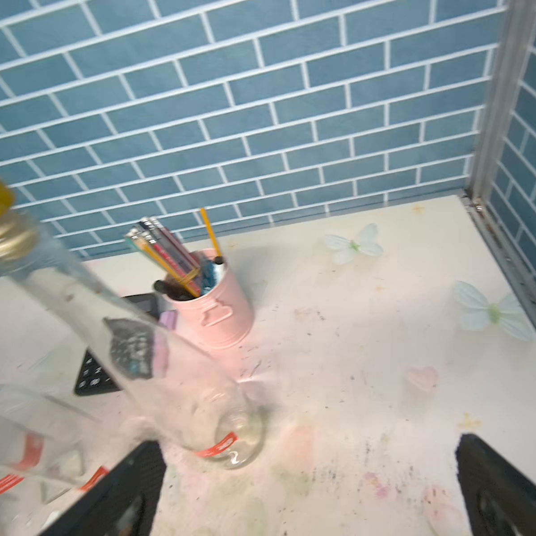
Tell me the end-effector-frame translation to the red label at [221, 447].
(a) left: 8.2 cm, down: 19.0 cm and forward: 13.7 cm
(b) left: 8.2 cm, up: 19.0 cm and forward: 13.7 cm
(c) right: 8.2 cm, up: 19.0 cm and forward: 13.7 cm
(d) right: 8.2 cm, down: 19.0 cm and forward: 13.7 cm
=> a
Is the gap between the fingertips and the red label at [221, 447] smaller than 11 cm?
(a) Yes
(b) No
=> b
